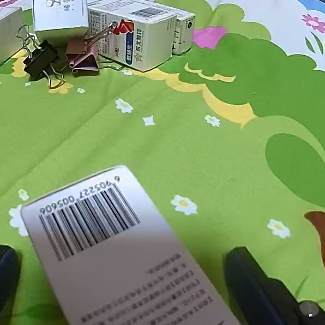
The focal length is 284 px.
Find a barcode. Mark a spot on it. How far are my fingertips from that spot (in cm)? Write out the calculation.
Where the fingertips would meet: pixel (125, 249), depth ≈ 12.9 cm
Barcode: pixel (90, 220), depth ≈ 8.3 cm
Ahead = object depth − fingertip depth = 8.3 − 12.9 = -4.6 cm
Right of the fingertips ≈ -1.1 cm
Down from the fingertips ≈ -2.2 cm
Distance = √(ahead² + right² + down²) = √((-4.6)² + (-1.1)² + (-2.2)²) = 5.2 cm
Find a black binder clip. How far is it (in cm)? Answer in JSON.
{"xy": [40, 61], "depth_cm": 19.0}
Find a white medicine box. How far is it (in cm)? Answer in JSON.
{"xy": [137, 33], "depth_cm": 18.2}
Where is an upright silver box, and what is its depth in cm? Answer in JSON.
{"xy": [58, 3], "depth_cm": 15.3}
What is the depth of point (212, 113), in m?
0.17
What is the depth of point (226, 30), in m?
0.24
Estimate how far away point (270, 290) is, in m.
0.08
